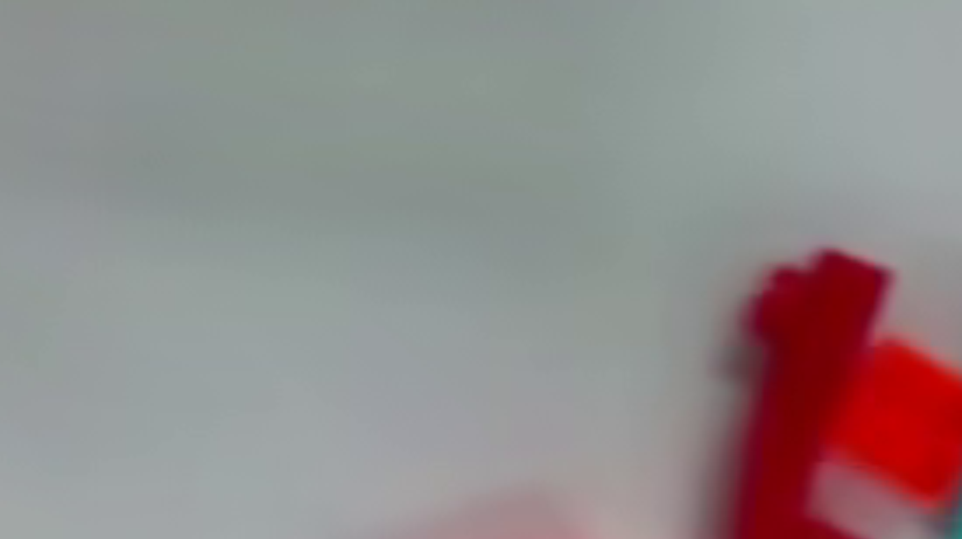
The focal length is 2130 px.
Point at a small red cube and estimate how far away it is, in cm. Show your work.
Position in the image: (914, 421)
Edge pixels: (885, 476), (940, 366)
Size in pixels = √((940 - 885)² + (476 - 366)²) = 123 px
True size ≈ 1.5 cm
Distance from the camera = focal length · true size / size in pixels = 2130 · 1.5 / 123 = 26.0 cm
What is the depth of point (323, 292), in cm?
27.9
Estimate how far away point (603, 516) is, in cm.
27.3
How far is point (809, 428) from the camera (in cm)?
26.0
